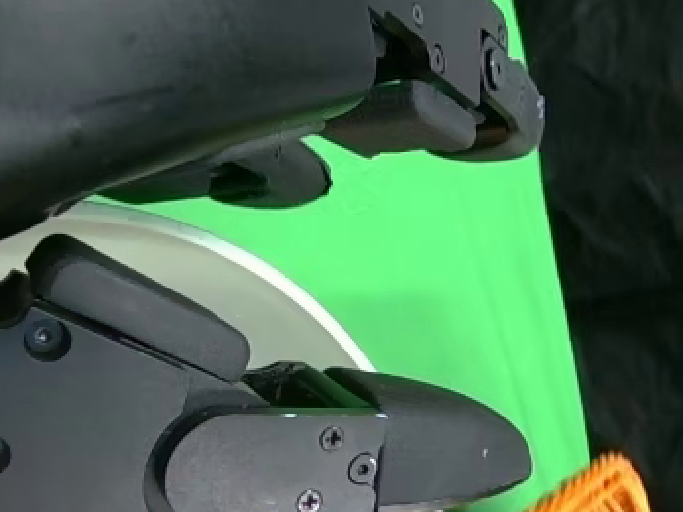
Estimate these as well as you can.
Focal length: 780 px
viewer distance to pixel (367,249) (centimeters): 35.2
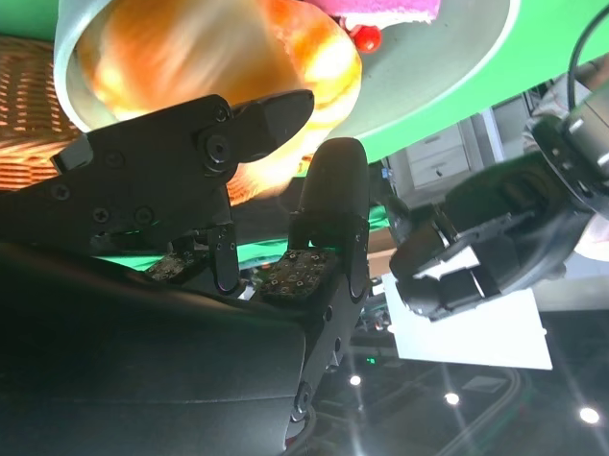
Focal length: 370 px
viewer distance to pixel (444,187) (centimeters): 212.0
